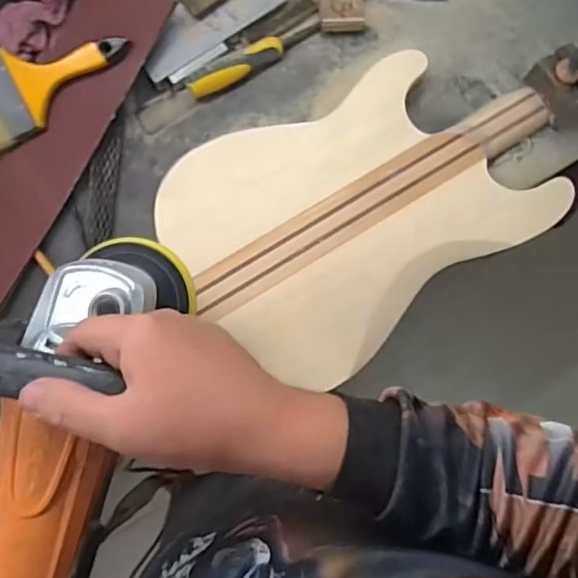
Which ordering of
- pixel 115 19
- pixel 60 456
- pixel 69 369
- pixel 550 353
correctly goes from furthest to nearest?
pixel 550 353, pixel 115 19, pixel 60 456, pixel 69 369

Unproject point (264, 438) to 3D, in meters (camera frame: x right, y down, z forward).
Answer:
(-0.013, 0.081, 0.322)

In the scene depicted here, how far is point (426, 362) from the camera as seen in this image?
1.453m

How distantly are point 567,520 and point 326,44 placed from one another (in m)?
0.599

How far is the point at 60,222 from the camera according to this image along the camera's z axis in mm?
710

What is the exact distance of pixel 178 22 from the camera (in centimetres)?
70.3

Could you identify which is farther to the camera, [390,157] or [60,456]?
[390,157]

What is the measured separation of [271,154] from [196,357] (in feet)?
1.265

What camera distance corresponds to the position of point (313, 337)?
66.4 cm

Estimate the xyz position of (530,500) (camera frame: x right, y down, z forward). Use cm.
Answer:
(13.3, 11.5, 32.1)

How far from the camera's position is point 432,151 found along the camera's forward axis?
0.659 meters

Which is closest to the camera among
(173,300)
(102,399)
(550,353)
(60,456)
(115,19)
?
(102,399)

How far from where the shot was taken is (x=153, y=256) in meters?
0.517

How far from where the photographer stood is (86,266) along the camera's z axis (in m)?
0.446

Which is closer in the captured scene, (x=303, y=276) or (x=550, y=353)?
(x=303, y=276)

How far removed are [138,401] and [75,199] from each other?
45.9 cm

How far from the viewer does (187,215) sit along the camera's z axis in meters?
0.668

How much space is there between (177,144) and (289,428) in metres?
0.489

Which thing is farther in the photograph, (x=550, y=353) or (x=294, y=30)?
(x=550, y=353)

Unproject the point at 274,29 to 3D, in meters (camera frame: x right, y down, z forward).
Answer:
(-0.018, -0.332, 0.707)

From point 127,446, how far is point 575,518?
243mm

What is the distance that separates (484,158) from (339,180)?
17.6 centimetres

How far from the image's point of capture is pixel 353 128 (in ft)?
2.169
